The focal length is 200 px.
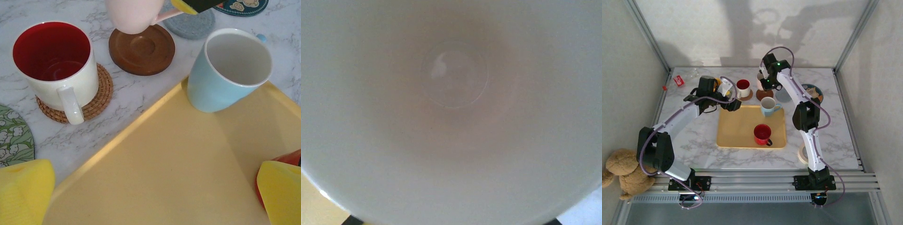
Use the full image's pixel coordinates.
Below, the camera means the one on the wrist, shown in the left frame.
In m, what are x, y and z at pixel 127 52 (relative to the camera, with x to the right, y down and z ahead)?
(-0.036, -0.097, 0.324)

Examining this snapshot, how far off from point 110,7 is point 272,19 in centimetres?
36.6

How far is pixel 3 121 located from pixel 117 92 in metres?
0.151

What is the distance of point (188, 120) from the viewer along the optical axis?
299 millimetres

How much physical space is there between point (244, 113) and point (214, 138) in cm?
7.1

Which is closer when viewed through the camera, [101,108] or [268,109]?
[101,108]

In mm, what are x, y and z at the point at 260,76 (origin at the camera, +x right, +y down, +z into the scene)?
(128, -42, 231)

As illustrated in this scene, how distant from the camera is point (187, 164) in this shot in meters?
0.274

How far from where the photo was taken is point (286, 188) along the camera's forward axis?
0.250ft

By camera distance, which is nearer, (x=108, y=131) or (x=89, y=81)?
(x=89, y=81)

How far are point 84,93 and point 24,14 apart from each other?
0.696 feet

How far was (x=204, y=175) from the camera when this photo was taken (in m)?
0.272

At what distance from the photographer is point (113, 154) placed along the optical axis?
0.871 ft

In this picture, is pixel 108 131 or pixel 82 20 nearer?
pixel 108 131

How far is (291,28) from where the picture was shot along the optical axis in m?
0.418

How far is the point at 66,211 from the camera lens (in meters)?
0.234

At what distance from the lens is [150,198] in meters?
0.252
